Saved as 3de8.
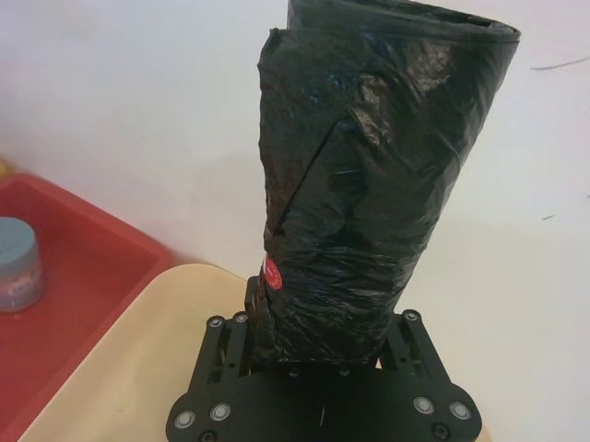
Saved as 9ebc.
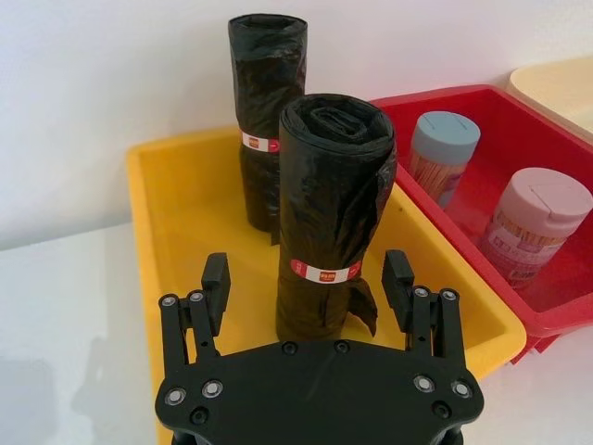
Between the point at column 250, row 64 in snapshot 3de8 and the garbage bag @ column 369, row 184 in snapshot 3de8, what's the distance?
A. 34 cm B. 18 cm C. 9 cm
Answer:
B.
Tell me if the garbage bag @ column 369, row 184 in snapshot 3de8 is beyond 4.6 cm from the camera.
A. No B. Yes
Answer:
B.
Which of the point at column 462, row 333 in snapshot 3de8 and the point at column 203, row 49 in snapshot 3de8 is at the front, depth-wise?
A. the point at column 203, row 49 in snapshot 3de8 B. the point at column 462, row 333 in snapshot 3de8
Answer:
A.
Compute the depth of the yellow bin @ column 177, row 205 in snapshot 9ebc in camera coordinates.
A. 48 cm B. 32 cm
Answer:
B.
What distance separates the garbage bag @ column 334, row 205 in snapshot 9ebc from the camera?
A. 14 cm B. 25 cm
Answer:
A.
